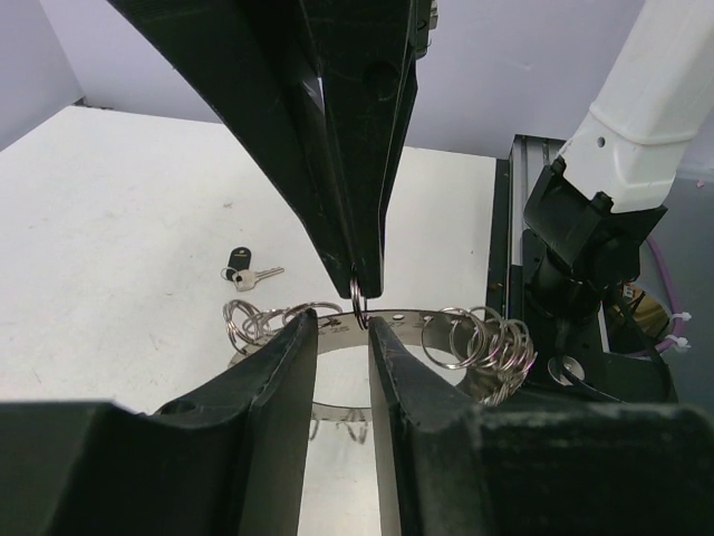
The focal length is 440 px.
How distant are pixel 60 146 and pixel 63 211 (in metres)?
0.168

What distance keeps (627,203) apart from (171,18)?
0.303m

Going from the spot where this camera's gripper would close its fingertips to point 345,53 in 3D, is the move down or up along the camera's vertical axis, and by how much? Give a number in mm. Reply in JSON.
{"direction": "up", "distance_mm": 61}

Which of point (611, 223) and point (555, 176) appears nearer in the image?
point (611, 223)

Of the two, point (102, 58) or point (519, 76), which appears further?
point (102, 58)

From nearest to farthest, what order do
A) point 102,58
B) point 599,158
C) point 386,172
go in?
1. point 386,172
2. point 599,158
3. point 102,58

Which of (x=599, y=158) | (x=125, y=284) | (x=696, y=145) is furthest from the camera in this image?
(x=696, y=145)

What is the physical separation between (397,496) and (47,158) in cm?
74.4

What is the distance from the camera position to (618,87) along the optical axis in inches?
10.66

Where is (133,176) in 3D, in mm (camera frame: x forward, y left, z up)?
(587, 298, 129)

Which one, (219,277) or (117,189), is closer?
(219,277)

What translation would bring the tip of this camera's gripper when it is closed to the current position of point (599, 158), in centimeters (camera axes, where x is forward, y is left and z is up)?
(14.3, -17.0, 9.5)

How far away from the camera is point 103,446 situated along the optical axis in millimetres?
33

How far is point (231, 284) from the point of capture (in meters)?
0.455

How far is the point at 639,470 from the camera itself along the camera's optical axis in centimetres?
3.0

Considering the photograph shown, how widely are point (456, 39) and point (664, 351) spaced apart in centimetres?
43.1

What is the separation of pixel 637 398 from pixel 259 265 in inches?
14.67

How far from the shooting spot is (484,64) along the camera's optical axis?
571mm

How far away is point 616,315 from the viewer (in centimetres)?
43.3

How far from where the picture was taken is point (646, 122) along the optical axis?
259 mm

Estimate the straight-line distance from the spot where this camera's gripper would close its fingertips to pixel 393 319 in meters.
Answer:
0.020

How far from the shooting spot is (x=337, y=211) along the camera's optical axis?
0.418 feet

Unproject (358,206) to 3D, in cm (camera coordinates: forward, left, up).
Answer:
(12.1, -0.1, 1.8)

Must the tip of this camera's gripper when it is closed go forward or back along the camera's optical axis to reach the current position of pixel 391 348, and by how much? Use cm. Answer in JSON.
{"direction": "back", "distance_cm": 4.1}

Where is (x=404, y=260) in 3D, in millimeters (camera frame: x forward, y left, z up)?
(475, -54, 13)

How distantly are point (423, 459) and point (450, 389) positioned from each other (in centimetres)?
4.5

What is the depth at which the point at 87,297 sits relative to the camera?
444 millimetres
